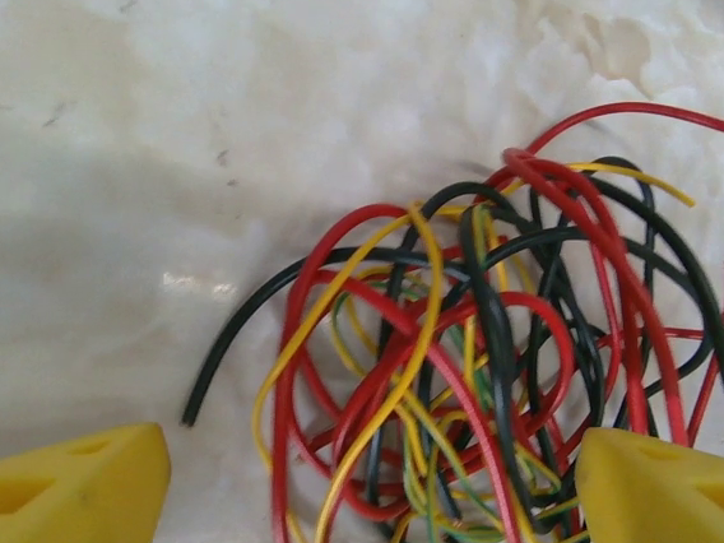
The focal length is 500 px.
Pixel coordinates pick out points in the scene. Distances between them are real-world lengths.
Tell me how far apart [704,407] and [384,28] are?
0.621ft

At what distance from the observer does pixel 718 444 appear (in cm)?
21.3

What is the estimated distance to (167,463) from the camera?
9.4 cm

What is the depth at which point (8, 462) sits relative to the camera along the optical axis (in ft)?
0.247

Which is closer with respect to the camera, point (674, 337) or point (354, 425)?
point (354, 425)

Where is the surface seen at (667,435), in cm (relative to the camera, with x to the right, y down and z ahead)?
(12.0, 6.4, 19.3)

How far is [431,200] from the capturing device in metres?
0.128

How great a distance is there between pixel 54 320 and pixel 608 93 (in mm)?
187

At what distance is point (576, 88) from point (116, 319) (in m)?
0.161

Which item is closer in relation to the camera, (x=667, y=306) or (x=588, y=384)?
(x=588, y=384)

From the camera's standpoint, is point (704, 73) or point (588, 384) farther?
point (704, 73)

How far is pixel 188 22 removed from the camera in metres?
0.112

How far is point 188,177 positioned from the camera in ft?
0.367

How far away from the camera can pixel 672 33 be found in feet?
0.654

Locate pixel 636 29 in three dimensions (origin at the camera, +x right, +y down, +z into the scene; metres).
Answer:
(0.106, -0.093, 0.188)

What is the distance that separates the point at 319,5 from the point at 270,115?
0.107 feet

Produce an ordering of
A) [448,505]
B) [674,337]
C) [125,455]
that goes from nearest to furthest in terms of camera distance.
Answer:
1. [125,455]
2. [448,505]
3. [674,337]

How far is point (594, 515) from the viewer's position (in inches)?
3.46

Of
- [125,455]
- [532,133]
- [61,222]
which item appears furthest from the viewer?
[532,133]

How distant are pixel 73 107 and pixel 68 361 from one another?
51 millimetres

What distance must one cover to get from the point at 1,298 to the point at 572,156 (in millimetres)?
167

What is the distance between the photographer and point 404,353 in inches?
4.21

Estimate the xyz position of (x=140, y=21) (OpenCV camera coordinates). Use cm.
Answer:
(-4.8, -5.4, 10.7)
